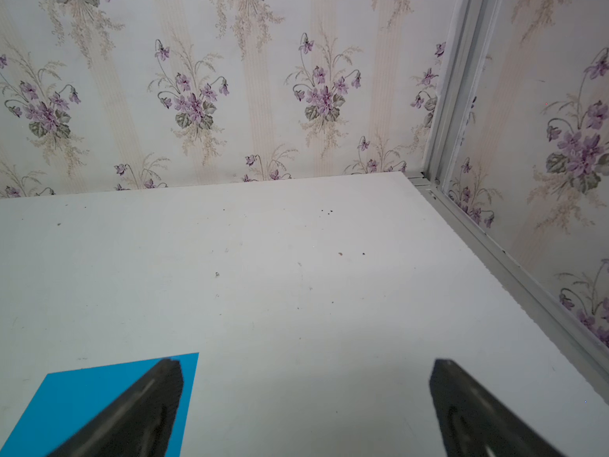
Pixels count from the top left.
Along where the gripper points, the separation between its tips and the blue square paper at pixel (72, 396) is 6.0 centimeters.
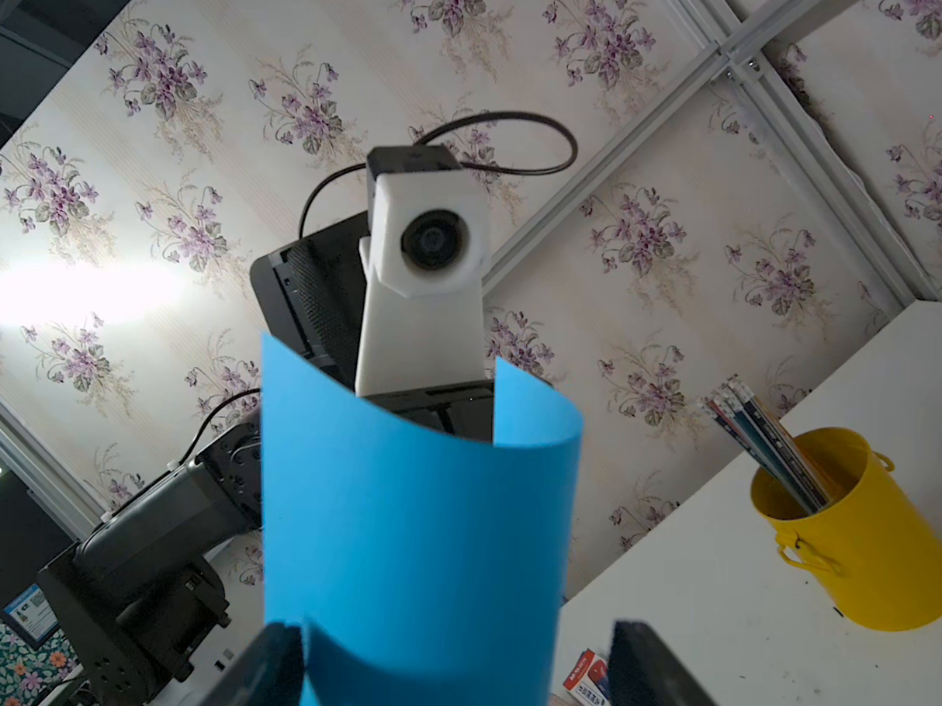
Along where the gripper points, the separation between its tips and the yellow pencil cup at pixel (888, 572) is 21.4 centimeters.
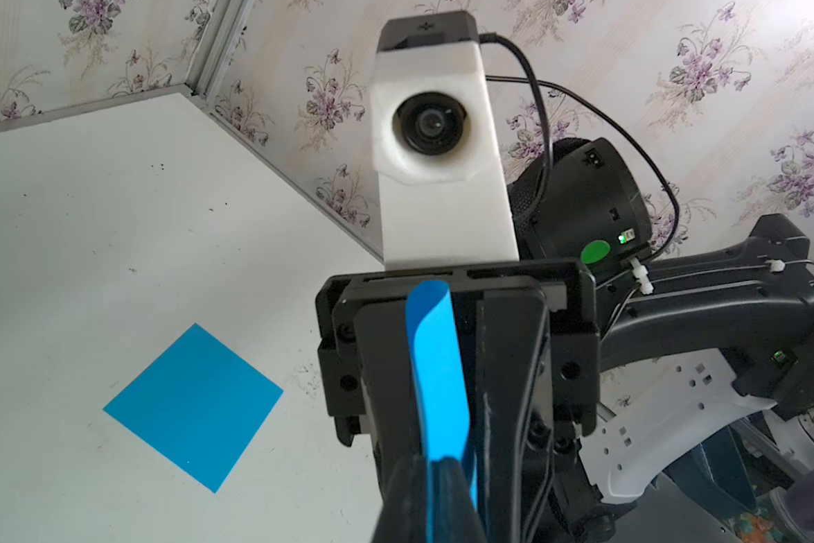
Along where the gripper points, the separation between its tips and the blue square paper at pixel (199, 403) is 26.6 centimeters.
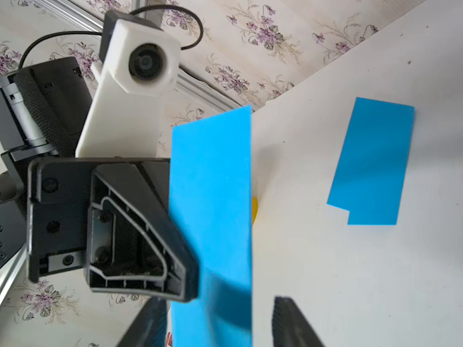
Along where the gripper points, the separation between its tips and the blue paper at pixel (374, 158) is 19.1 centimeters.
